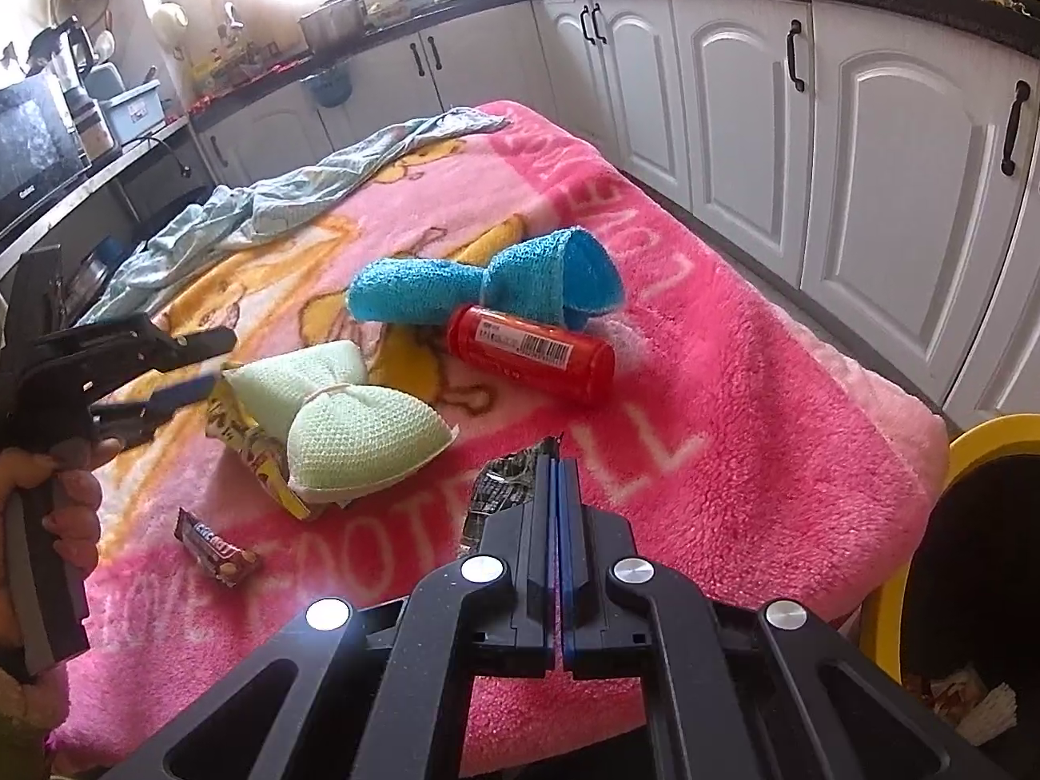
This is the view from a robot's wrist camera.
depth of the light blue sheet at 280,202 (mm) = 540
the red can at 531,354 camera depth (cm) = 24
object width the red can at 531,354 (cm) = 3
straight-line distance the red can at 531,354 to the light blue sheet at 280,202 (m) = 0.49
